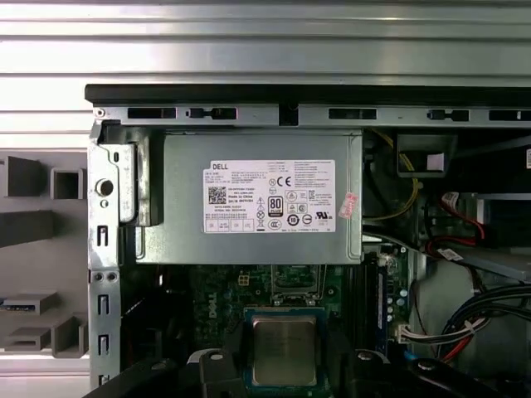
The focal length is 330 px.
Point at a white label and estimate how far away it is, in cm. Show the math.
Location: (251, 196)
Edge pixels: (203, 196), (334, 196)
Size in the image = 334 - 203 = 131 px
Physical size: about 7.7 cm
Distance from the camera = focal length * physical size / size in the image = 330 * 7.7 / 131 = 19.4 cm
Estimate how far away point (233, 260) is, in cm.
19.4
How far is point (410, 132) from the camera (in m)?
0.192
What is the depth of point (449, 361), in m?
0.290
